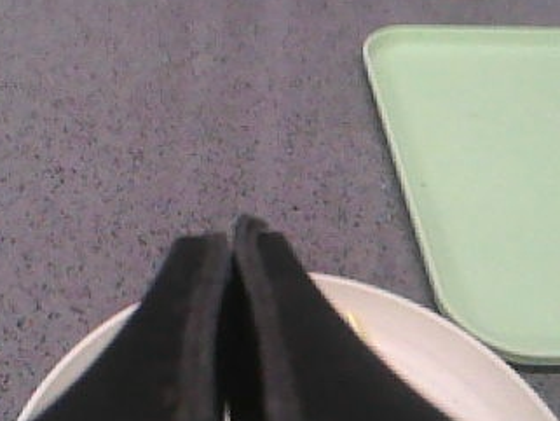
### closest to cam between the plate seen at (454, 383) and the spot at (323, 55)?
the plate seen at (454, 383)

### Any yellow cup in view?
no

